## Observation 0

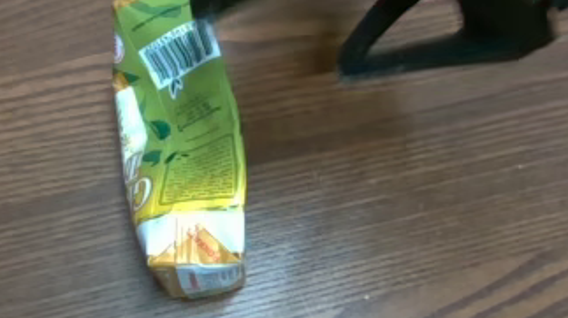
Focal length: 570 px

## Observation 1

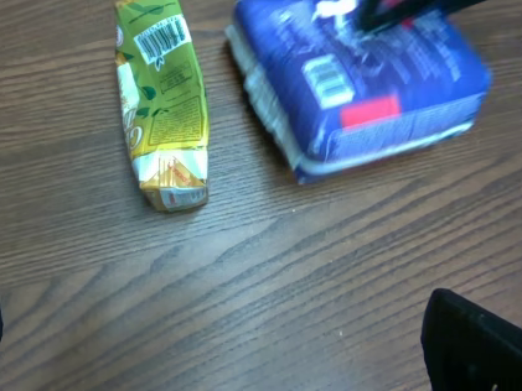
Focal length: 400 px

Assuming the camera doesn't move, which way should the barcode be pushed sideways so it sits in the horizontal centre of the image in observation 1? Right
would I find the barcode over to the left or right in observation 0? Left
